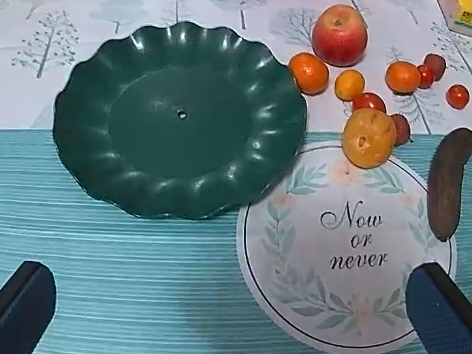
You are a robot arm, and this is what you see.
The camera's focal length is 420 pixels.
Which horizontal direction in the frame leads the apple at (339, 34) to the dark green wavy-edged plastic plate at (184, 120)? Left.
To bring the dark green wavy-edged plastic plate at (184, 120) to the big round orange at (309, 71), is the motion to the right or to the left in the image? Right.
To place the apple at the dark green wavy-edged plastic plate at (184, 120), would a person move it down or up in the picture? Down.
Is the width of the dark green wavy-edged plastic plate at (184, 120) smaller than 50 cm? Yes.
